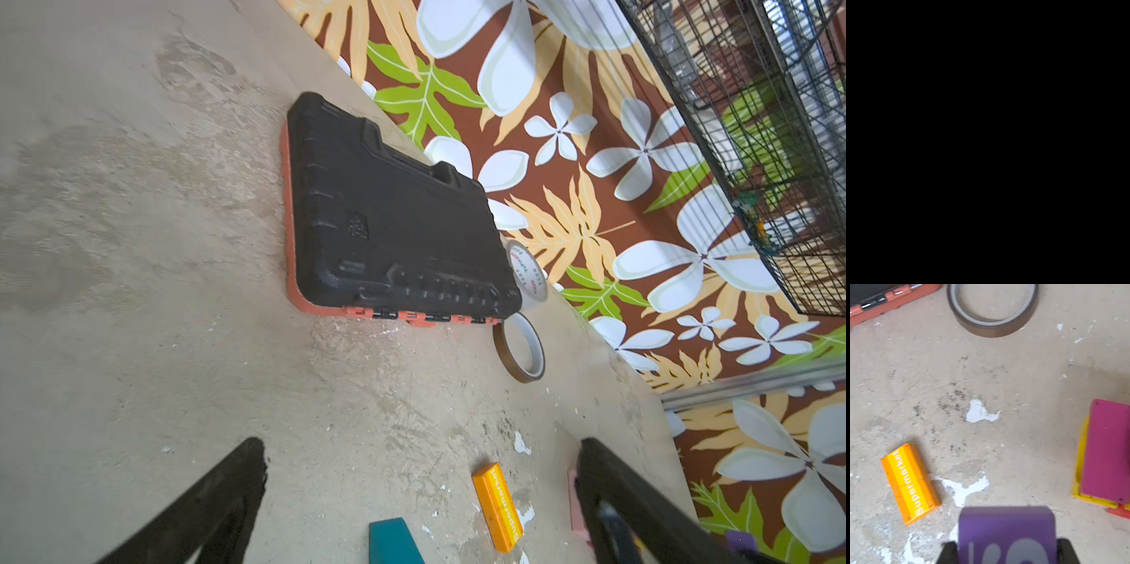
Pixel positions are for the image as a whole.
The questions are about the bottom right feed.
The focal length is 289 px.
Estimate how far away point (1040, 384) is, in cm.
26.8
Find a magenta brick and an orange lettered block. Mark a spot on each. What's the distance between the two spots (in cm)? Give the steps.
Magenta brick: at (1108, 451), depth ≈ 19.0 cm
Orange lettered block: at (910, 483), depth ≈ 24.1 cm
Gap across the image ≈ 15.0 cm
Depth gap = 24.1 - 19.0 = 5.1 cm
Distance = sqrt(gap across the image^2 + depth gap^2) = sqrt(15.0^2 + 5.1^2) = 15.8 cm
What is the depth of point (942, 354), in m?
0.287
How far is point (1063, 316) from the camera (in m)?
0.284
